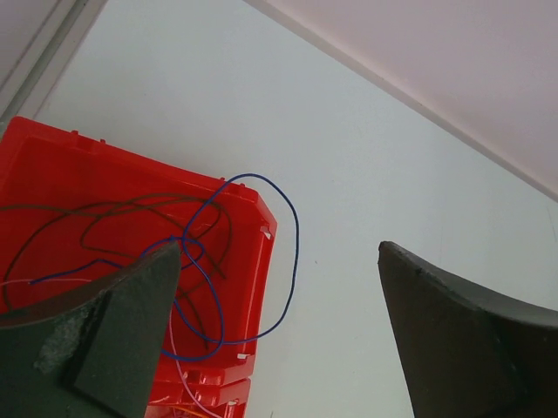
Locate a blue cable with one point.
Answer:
(297, 235)

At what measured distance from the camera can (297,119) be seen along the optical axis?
14.10 inches

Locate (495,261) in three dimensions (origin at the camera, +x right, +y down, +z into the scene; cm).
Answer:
(29.0, 6.8, 45.9)

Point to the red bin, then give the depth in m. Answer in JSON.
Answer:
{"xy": [52, 165], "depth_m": 0.189}

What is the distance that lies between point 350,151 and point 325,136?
0.116ft

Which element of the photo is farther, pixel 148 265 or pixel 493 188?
pixel 493 188

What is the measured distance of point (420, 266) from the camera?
0.112 meters

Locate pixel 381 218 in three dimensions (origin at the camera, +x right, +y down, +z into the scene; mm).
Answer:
(111, 7, 380)

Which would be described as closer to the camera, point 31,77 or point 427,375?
point 427,375

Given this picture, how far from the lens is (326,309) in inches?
12.67

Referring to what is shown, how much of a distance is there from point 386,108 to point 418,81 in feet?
0.219

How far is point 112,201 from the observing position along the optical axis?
24.4 centimetres

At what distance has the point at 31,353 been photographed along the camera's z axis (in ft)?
0.203

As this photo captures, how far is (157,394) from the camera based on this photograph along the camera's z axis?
0.174m

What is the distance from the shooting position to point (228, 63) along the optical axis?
335mm

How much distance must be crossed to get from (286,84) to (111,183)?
22.1 cm

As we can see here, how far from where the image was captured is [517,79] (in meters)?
0.409

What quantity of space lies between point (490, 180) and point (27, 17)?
1.866 ft

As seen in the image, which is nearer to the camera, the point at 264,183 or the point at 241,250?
the point at 241,250
